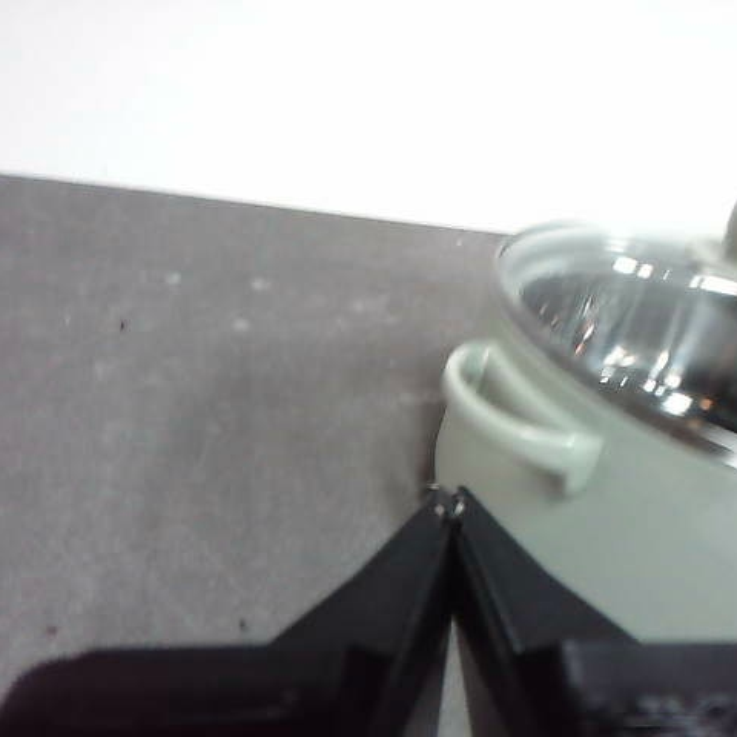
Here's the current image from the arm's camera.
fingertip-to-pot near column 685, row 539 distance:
5.5 in.
